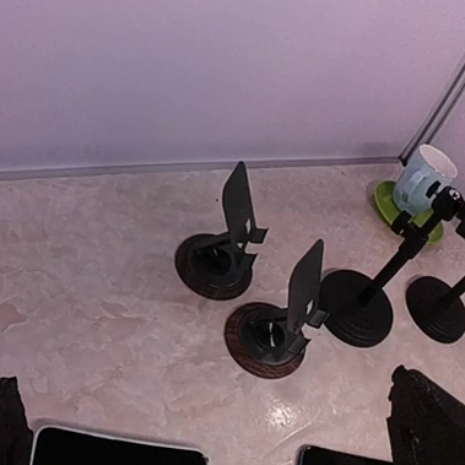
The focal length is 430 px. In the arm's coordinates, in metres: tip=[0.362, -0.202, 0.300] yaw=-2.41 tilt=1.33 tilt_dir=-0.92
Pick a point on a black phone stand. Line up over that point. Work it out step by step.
Black phone stand: at (214, 263)
Spot straight below the gripper: below the image
Offset right in the image ≈ 0.097 m
Offset up in the image ≈ 0.285 m
Image right, in the arm's axes = (cos(yaw), sin(yaw)) = (cos(-2.41), sin(-2.41)) = (-0.744, -0.668)
Image up, in the arm's axes = (-sin(yaw), cos(yaw)) = (0.668, -0.744)
Move = offset right * image right + offset up * image up = 0.097 * (-0.744, -0.668) + 0.285 * (0.668, -0.744) = (0.118, -0.277) m
Goal = tip + move = (0.362, -0.202) + (0.118, -0.277) = (0.480, -0.479) m
Distance to move = sqrt(0.118^2 + (-0.277)^2) = 0.301 m
Lined up already (within 0.02 m)? 0.301 >= 0.02, so no
